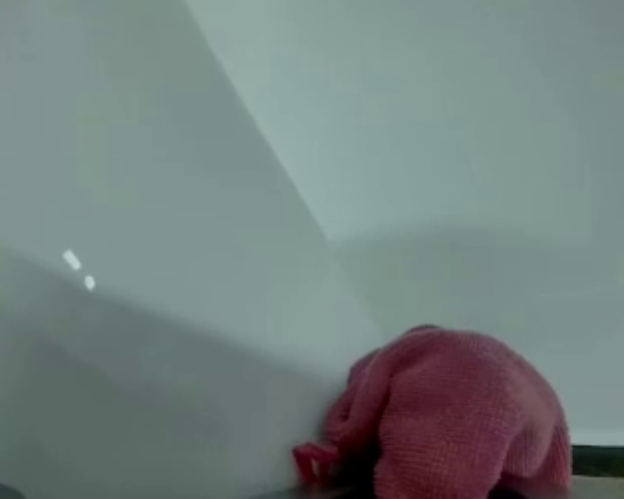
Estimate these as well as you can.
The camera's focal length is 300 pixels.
Prompt: What's the difference between how far pixel (450, 301) is and how far pixel (603, 167) is from the camera in mm? No need to be exact.
Response: roughly 125 millimetres

Prompt: From this vantage point, how far off is the pink cloth near (446, 432) in mm? No need to be exact.
Response: roughly 63 millimetres

Prompt: Report the depth value at pixel (537, 281). (in mm) No need to be exact.
Response: roughly 191 millimetres

Prompt: Is pixel (561, 297) farther from the camera than pixel (384, 269)? (Y/N)
Response: N

Prompt: Say the depth of pixel (549, 442). (in mm) No need to be exact.
Response: roughly 65 millimetres

Prompt: For this image, determine the depth of pixel (446, 209). (in mm) No need to be exact.
Response: roughly 226 millimetres

Prompt: In the actual world, pixel (384, 269) is how far from the pink cloth near (446, 432) in mm? No need to be exact.
Response: roughly 239 millimetres

